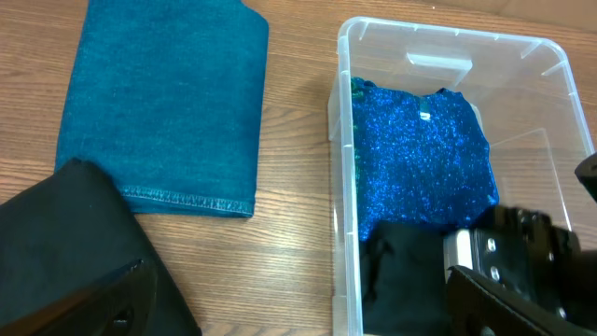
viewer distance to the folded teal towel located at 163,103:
351 mm
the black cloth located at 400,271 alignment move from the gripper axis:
right by 108 mm, down by 168 mm
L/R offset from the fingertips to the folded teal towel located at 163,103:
left by 159 mm
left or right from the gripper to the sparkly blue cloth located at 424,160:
right
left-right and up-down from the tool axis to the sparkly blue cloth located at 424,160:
right by 157 mm, down by 86 mm
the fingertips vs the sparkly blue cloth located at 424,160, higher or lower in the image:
lower
